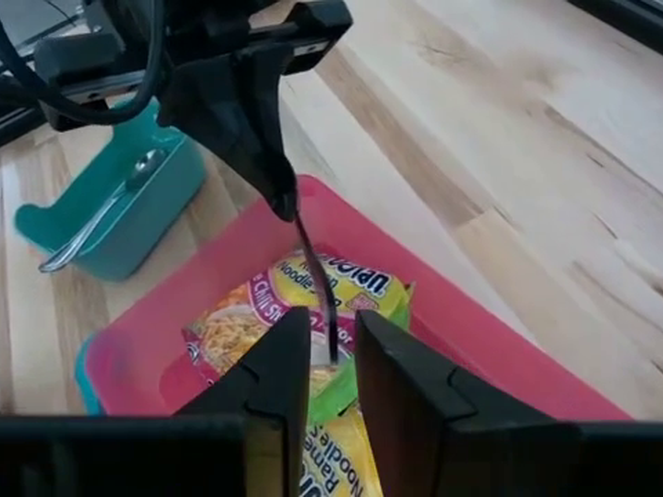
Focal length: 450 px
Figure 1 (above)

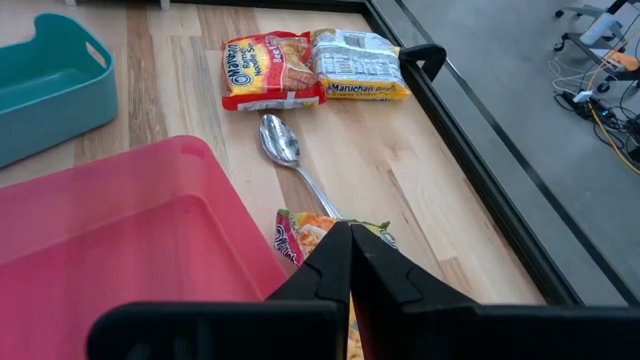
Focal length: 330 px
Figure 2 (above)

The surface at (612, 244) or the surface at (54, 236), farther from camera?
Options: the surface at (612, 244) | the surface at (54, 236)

the surface at (612, 244)

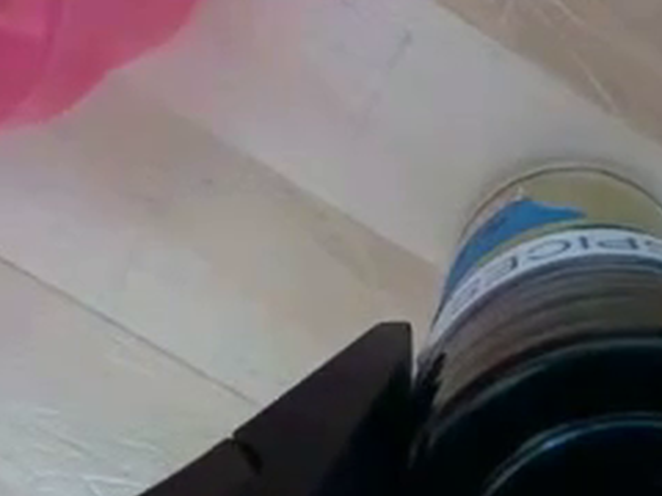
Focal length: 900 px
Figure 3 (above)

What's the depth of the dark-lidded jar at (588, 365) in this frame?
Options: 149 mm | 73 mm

73 mm

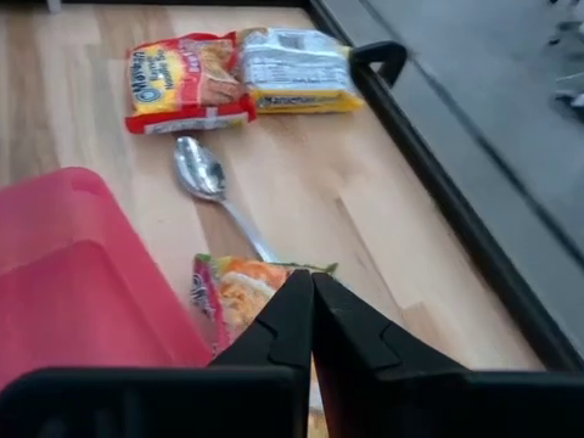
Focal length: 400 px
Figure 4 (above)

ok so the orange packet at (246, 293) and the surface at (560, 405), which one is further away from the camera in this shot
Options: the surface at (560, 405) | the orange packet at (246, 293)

the orange packet at (246, 293)

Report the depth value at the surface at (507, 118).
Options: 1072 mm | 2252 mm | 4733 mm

2252 mm

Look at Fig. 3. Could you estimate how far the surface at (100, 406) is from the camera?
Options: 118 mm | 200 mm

200 mm

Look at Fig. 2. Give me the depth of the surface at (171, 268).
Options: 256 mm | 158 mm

256 mm

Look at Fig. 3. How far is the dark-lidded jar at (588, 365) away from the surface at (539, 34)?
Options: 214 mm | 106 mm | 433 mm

106 mm

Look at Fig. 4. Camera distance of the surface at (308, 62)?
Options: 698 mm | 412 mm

412 mm

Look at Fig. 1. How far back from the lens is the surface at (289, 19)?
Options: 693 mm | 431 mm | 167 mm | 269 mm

269 mm

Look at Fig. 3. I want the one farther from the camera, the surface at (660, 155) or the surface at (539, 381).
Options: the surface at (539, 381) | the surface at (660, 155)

the surface at (660, 155)

